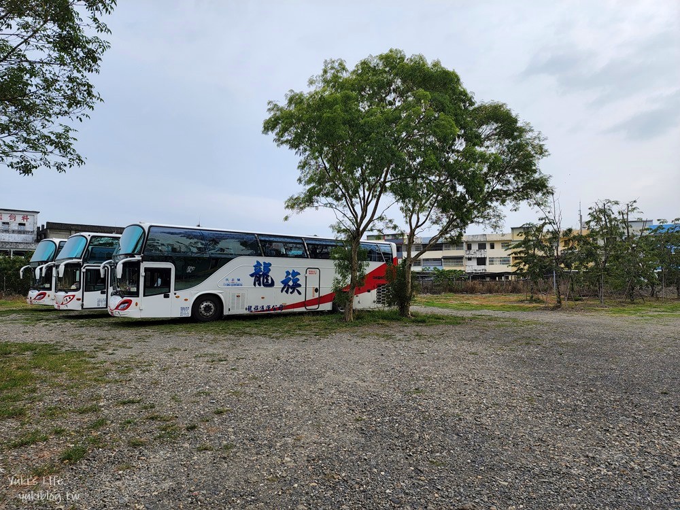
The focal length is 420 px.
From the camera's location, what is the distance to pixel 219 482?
288 cm

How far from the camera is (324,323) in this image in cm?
1352

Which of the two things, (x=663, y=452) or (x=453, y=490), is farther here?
(x=663, y=452)

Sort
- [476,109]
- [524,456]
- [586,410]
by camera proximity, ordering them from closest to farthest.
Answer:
[524,456], [586,410], [476,109]

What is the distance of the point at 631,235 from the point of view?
82.7 ft

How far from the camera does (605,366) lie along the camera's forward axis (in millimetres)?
6945

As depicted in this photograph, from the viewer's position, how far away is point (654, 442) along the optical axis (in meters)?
3.72

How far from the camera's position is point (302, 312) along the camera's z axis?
16.1 metres

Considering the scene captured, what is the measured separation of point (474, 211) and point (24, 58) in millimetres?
13551

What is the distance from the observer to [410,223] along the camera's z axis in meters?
15.2

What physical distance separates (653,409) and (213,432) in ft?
15.6

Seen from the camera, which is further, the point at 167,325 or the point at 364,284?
the point at 364,284

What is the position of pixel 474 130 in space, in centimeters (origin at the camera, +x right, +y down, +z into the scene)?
(451, -415, 1389)

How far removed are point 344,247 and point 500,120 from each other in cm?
701

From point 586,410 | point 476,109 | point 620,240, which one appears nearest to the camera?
point 586,410

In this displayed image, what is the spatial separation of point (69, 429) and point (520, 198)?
15.3 m

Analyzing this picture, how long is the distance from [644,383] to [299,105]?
10.4 metres

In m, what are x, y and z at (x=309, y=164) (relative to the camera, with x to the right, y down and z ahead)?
(-0.97, -2.84, 13.09)

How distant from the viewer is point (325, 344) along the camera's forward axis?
9281 millimetres

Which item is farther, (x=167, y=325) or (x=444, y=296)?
(x=444, y=296)

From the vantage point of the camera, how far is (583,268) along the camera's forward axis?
2394 centimetres

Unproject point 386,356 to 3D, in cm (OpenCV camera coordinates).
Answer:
(87, 191, 779)

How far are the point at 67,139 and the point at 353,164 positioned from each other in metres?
6.87
